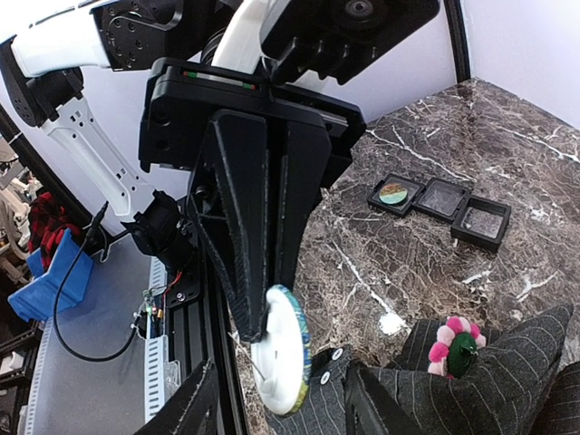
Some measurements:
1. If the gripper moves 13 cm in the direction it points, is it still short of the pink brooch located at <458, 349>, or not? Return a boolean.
False
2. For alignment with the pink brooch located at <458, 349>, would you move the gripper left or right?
right
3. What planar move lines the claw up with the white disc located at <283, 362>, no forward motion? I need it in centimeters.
right by 0.0, up by 1.1
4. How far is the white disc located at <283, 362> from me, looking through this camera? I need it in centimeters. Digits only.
8.6
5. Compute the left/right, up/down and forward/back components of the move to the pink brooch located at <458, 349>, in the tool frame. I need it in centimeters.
right by 13.5, down by 8.9, forward by 7.3
